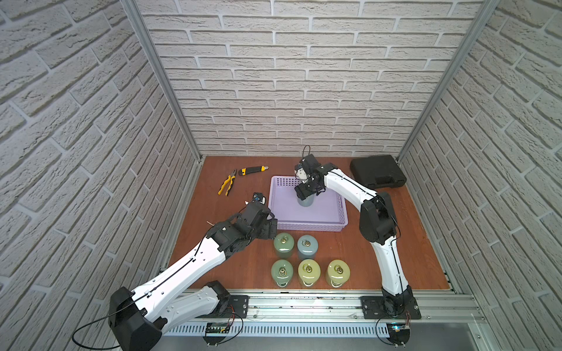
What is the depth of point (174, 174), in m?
1.02
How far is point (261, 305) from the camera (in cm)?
77.3
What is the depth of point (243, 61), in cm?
86.3
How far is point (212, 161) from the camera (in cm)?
121.7
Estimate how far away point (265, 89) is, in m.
0.96
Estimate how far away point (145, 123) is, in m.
0.80
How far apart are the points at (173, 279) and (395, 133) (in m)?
1.16
